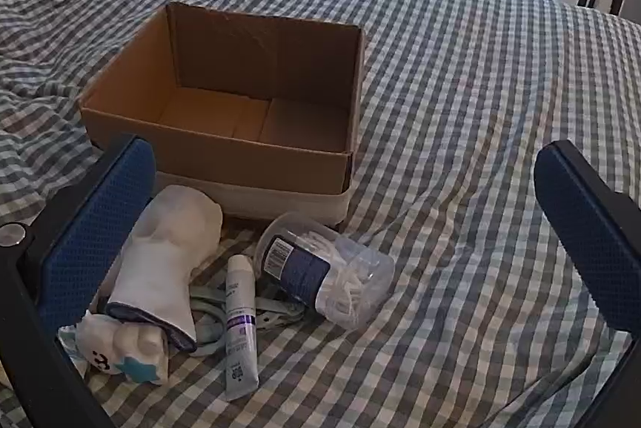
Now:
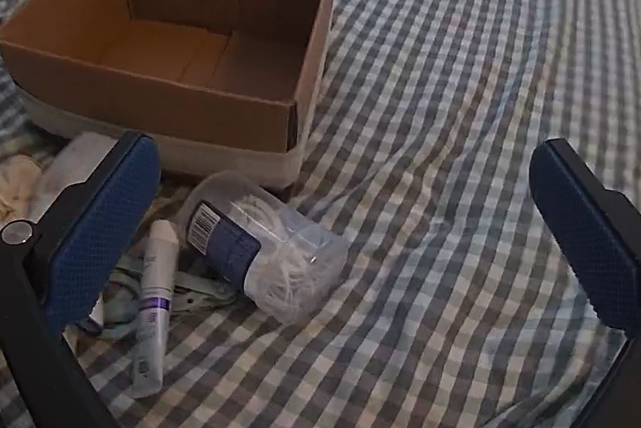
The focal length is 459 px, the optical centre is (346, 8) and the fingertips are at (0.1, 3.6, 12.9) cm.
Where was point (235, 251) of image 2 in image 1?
[308, 273]
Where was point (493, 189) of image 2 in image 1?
[505, 217]
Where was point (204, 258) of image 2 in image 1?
[278, 283]
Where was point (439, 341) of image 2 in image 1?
[473, 334]
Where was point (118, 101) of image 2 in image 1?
[194, 157]
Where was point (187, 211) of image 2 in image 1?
[263, 246]
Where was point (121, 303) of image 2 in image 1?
[205, 327]
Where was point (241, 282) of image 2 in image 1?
[312, 300]
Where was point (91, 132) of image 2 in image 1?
[173, 185]
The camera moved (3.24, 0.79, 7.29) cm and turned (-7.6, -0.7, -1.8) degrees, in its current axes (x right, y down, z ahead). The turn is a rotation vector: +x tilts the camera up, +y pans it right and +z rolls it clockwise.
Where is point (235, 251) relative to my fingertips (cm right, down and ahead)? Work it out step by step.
In image 1: (308, 273)
Lens distortion: too large to triangulate
Depth ≈ 21.5 cm
Right of the camera ≈ -5.9 cm
Down from the camera ≈ 13.0 cm
From the fingertips = (right, down, depth) − fingertips = (-5.9, 13.0, 21.5) − (0.1, 3.6, 12.9) = (-6.0, 9.4, 8.6) cm
Between the fingers? no
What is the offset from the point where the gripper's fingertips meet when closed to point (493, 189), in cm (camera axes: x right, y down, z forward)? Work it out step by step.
In image 1: (505, 217)
Lens distortion: too large to triangulate
Depth ≈ 30.6 cm
Right of the camera ≈ 10.9 cm
Down from the camera ≈ 13.3 cm
From the fingertips = (right, down, depth) − fingertips = (10.9, 13.3, 30.6) − (0.1, 3.6, 12.9) = (10.8, 9.7, 17.7) cm
Between the fingers? no
